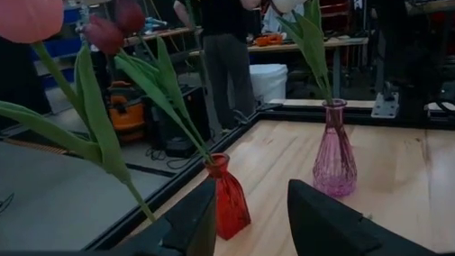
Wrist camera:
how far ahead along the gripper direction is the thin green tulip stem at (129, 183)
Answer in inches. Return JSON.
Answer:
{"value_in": 3.5}
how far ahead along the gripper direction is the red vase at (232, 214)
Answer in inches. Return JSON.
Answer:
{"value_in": 9.8}
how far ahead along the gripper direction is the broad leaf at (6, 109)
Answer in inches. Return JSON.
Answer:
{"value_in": 2.0}
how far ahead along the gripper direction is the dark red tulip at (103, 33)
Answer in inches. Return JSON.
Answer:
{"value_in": 9.4}
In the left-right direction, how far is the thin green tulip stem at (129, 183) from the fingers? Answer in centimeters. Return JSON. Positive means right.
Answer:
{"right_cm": -8.2}
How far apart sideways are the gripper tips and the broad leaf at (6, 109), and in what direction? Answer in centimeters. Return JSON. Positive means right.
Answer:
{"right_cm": -12.7}
